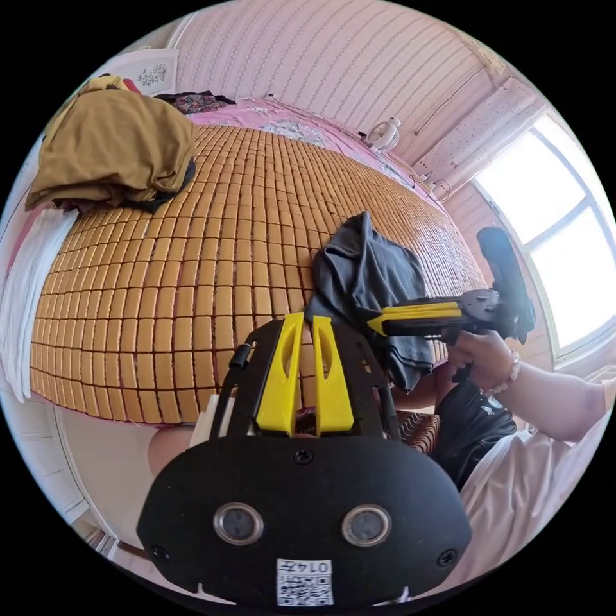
please estimate depth for the point at (197, 350)
I need it in mm. -> ~175mm.
Need depth of the point at (308, 402) from the camera. I need it in mm. -> ~206mm.
Measure how far the point at (436, 373) and the point at (338, 376) are from each other. I need it in mm. -> ~612mm.
How much distance separates the camera from the point at (338, 376) in mm? -> ~78mm.
